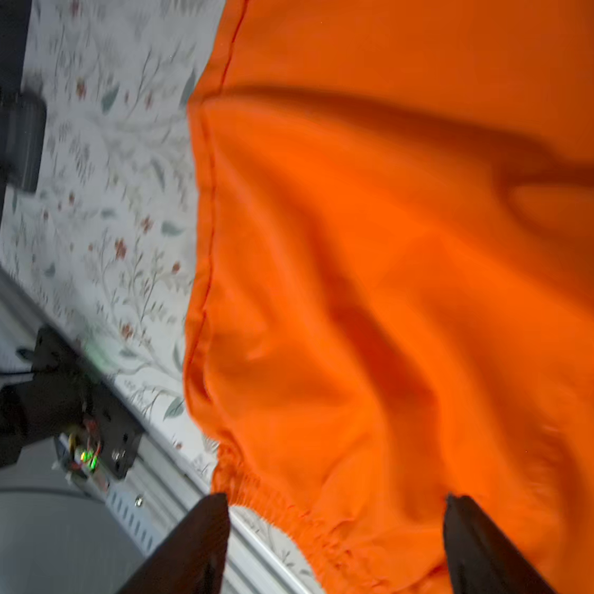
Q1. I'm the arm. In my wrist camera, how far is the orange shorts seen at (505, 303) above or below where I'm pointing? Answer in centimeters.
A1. up 1.1cm

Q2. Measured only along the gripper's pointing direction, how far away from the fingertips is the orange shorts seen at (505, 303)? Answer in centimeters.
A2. 10.2cm

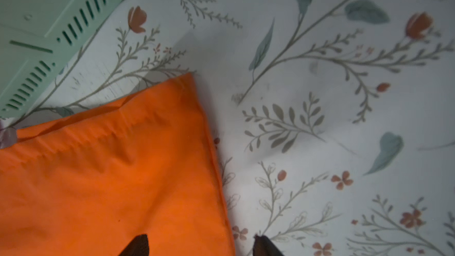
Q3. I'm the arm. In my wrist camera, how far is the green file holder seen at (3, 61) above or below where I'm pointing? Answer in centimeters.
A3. up 8.4cm

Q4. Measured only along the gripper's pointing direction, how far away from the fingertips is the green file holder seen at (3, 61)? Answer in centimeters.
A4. 5.0cm

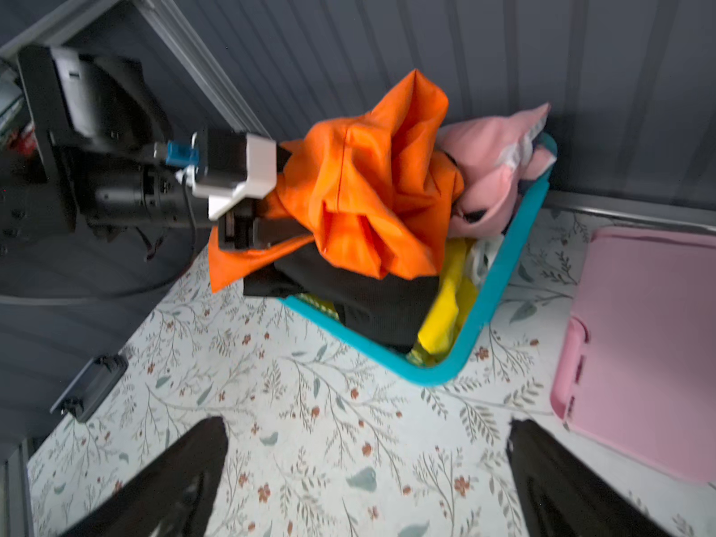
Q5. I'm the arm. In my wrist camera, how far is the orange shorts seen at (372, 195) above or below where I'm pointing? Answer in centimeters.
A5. up 4.1cm

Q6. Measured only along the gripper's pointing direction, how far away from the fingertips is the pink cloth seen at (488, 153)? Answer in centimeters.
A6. 19.6cm

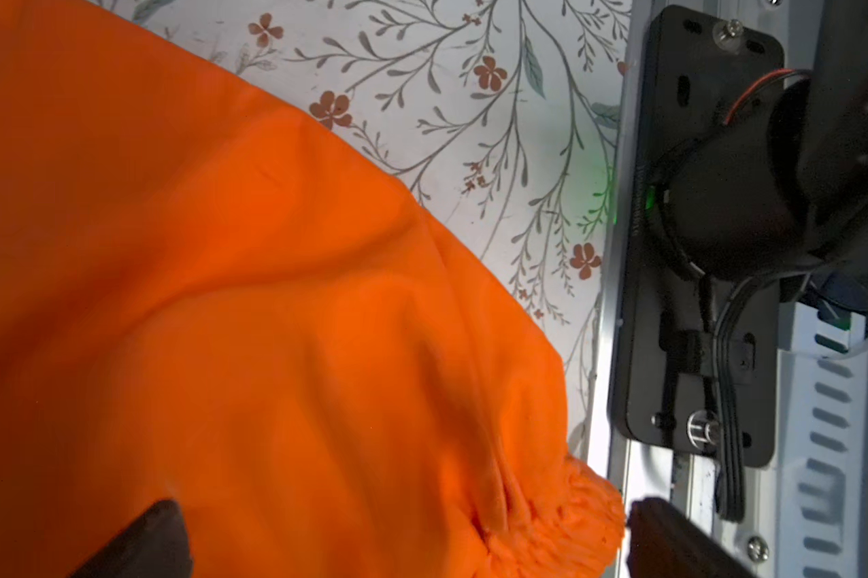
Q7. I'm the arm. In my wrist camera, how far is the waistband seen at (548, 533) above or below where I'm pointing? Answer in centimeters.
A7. down 5.8cm

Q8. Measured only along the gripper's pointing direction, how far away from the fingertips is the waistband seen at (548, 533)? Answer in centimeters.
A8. 3.6cm

